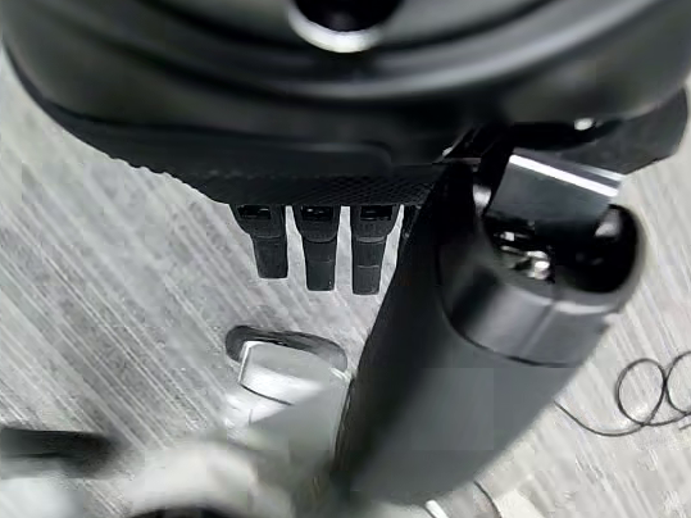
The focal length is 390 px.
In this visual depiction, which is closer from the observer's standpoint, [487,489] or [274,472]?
[274,472]

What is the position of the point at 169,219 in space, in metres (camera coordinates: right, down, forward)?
(-0.264, -0.058, 0.592)

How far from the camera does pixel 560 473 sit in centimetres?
77.4

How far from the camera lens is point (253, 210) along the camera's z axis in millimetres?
123

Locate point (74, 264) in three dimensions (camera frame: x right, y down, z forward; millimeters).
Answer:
(-401, 9, 582)

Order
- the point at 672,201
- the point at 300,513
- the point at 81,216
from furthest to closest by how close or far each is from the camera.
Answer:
the point at 672,201, the point at 81,216, the point at 300,513

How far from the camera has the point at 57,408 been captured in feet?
1.99

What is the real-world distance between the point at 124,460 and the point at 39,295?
0.985ft

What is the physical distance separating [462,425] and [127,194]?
2.032 feet

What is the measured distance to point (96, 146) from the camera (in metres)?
0.07

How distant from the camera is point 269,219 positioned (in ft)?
0.42

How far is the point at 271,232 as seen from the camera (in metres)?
0.14

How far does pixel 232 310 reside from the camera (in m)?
0.62

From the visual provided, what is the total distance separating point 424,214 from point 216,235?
22.49 inches

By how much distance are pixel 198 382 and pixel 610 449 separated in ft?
2.73

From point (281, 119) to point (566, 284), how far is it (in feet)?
0.17

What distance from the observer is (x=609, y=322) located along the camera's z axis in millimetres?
63

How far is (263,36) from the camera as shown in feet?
0.16

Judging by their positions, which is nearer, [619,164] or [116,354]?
[619,164]

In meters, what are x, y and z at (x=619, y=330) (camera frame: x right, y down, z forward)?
(0.539, 0.141, 0.754)

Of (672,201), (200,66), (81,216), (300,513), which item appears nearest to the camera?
(200,66)

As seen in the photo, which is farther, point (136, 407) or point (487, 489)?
point (487, 489)

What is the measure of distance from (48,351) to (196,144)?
27.62 inches
